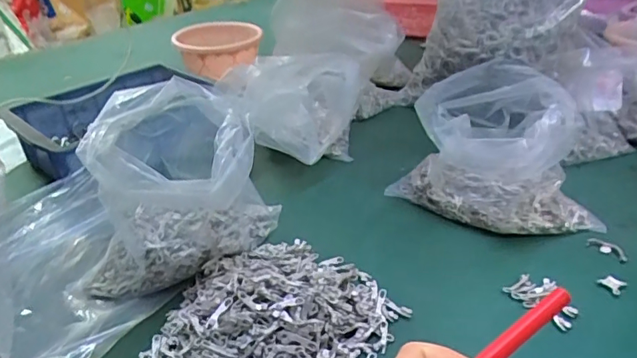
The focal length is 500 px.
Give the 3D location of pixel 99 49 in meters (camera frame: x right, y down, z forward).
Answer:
(-0.481, -0.284, 1.103)

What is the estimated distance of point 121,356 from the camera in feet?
1.278

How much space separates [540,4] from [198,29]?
52.7cm

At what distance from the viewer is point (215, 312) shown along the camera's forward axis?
391 millimetres

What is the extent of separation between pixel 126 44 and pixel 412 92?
70.4 centimetres

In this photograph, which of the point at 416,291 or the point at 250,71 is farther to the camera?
the point at 250,71

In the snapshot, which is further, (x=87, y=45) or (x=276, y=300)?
(x=87, y=45)

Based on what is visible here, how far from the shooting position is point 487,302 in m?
0.422

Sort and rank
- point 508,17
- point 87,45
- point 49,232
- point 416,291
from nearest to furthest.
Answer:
point 416,291, point 49,232, point 508,17, point 87,45

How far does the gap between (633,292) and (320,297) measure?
0.860 feet

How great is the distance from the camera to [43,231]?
525 millimetres

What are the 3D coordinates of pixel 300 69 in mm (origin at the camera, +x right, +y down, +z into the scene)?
(-22, -133, 611)

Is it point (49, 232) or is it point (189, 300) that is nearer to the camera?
point (189, 300)

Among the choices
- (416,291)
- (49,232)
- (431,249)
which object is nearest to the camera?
(416,291)

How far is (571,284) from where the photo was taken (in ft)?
1.383

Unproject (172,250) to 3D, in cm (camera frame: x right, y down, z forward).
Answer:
(-12.7, 6.2, 43.5)

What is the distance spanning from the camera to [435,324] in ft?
1.358

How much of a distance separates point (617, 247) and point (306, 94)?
33.7cm

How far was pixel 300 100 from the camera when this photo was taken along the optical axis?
1.821 feet

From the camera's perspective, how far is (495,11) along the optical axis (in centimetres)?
59.8

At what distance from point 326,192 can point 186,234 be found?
0.584ft

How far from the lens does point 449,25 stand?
58.1cm

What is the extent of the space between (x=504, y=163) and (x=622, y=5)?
47.9 centimetres
